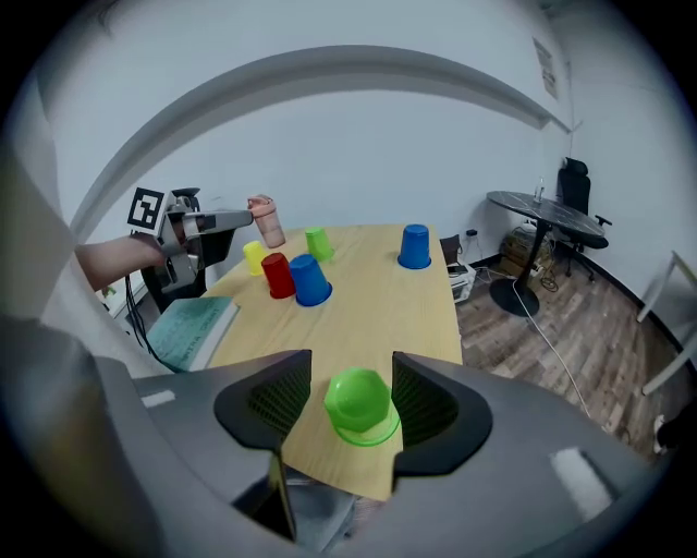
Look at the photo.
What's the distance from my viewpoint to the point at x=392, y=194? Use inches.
33.1 inches
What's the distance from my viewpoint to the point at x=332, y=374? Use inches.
7.3 inches
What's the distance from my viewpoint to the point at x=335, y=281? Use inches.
13.1 inches
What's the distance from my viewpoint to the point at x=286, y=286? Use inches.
12.2 inches
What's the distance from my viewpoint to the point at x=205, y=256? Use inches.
8.3 inches
